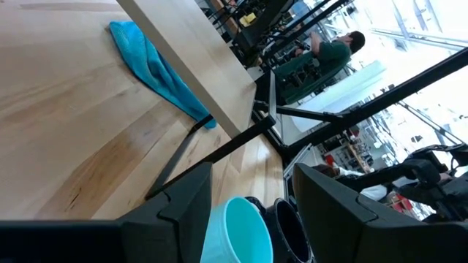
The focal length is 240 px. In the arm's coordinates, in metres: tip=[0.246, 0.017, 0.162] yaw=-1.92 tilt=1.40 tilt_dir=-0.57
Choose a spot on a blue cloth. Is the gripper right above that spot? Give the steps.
Blue cloth: pixel (145, 61)
Going straight down, the gripper lands: below the image
Error right in the image ≈ -0.060 m
Error up in the image ≈ 0.338 m
Image right, in the arm's axes = (cos(yaw), sin(yaw)) = (cos(-1.92), sin(-1.92)) = (-0.342, -0.940)
Image up, in the arm's axes = (-sin(yaw), cos(yaw)) = (0.940, -0.342)
Move = error right * image right + error up * image up = -0.060 * (-0.342, -0.940) + 0.338 * (0.940, -0.342) = (0.338, -0.059) m
New position = tip + move = (0.246, 0.017) + (0.338, -0.059) = (0.584, -0.042) m
Distance to move = sqrt(0.338^2 + (-0.059)^2) = 0.343 m
Lined up (within 0.02 m)? 0.343 >= 0.02, so no
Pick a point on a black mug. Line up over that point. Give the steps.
Black mug: pixel (289, 231)
Going straight down, the gripper lands: below the image
Error right in the image ≈ 0.268 m
Error up in the image ≈ 0.146 m
Image right, in the arm's axes = (cos(yaw), sin(yaw)) = (cos(-1.92), sin(-1.92)) = (-0.342, -0.940)
Image up, in the arm's axes = (-sin(yaw), cos(yaw)) = (0.940, -0.342)
Move = error right * image right + error up * image up = 0.268 * (-0.342, -0.940) + 0.146 * (0.940, -0.342) = (0.046, -0.302) m
New position = tip + move = (0.246, 0.017) + (0.046, -0.302) = (0.292, -0.285) m
Distance to move = sqrt(0.046^2 + (-0.302)^2) = 0.305 m
Lined up before the move (within 0.02 m)? 0.305 >= 0.02, so no
